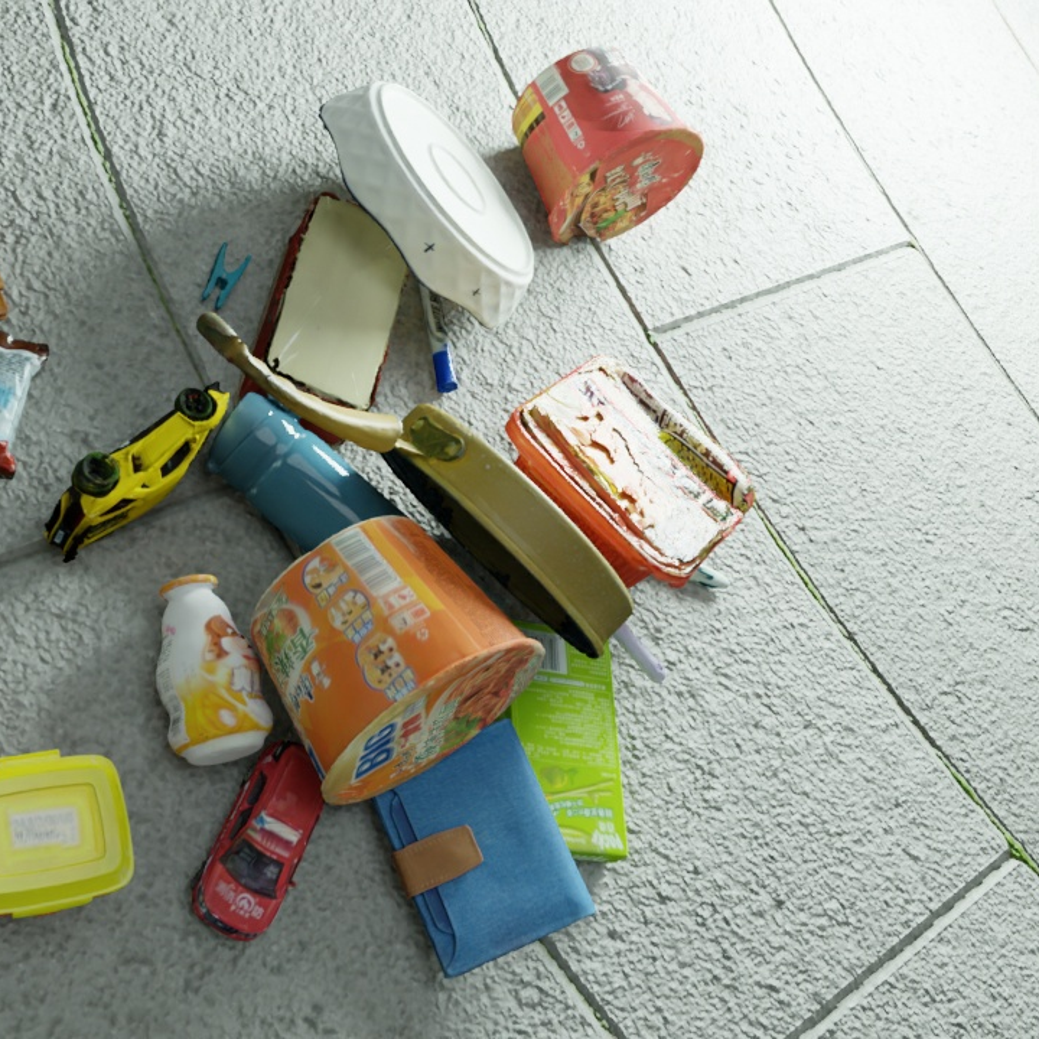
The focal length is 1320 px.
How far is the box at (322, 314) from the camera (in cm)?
92.4
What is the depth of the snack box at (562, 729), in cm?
89.2
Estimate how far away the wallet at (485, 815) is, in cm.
81.5
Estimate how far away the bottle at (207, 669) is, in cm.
78.6
